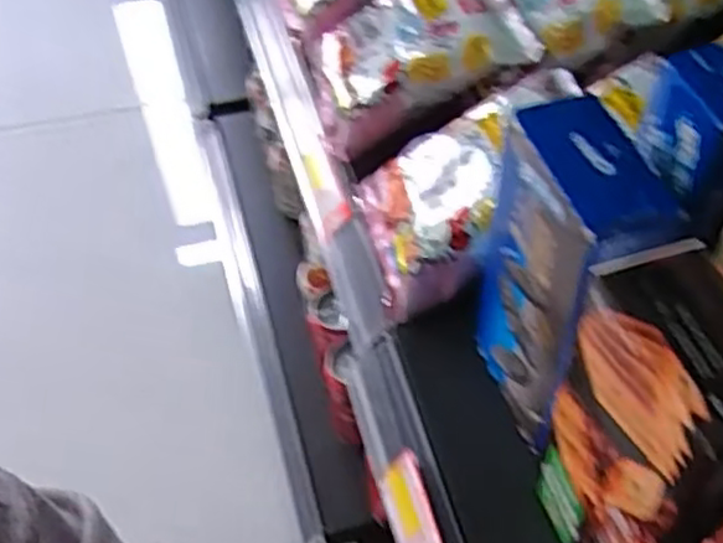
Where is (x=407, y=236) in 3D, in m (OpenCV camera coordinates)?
(0.032, -0.023, 0.560)

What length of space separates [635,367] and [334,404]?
527 mm

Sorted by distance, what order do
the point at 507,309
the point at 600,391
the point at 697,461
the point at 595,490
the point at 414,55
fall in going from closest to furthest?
the point at 697,461 < the point at 600,391 < the point at 595,490 < the point at 507,309 < the point at 414,55

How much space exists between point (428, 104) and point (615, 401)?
361 millimetres

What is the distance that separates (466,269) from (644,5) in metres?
0.259

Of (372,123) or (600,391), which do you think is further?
(372,123)

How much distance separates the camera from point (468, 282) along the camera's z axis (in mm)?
532

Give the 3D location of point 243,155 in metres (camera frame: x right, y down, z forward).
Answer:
(-0.160, -0.158, 1.166)

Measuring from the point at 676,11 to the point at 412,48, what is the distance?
207 millimetres

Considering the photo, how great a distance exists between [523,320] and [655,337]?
0.151 metres

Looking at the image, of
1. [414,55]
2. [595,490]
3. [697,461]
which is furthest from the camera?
[414,55]

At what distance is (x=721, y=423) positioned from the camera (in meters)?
0.275

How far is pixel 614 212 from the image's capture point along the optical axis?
0.347 meters

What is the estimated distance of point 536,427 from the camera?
0.461 metres

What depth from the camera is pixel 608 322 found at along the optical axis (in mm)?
320

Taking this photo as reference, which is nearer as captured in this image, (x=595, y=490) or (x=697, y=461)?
(x=697, y=461)

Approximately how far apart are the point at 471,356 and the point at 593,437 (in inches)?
7.30

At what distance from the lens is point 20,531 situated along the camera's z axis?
11.92 inches

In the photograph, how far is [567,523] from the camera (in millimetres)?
415

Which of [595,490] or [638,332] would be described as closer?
[638,332]

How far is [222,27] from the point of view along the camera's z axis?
48.27 inches

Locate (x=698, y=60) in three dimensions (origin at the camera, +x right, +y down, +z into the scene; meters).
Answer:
(0.154, -0.096, 0.371)

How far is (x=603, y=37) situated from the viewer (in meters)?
0.637
